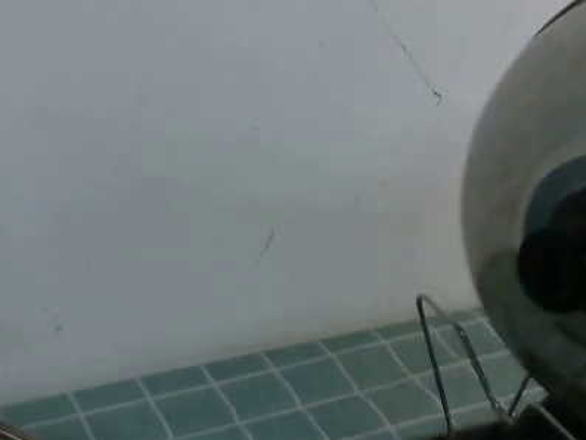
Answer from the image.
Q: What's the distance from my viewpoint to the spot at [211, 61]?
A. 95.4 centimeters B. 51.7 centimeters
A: B
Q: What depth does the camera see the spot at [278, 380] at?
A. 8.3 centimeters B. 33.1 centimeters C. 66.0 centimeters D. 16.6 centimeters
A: C
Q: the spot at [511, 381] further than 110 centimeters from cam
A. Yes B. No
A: B
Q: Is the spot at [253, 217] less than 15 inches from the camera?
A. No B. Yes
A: A
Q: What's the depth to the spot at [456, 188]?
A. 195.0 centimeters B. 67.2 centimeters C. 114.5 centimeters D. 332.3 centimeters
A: B
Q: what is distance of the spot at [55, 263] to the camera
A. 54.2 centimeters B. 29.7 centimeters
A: A
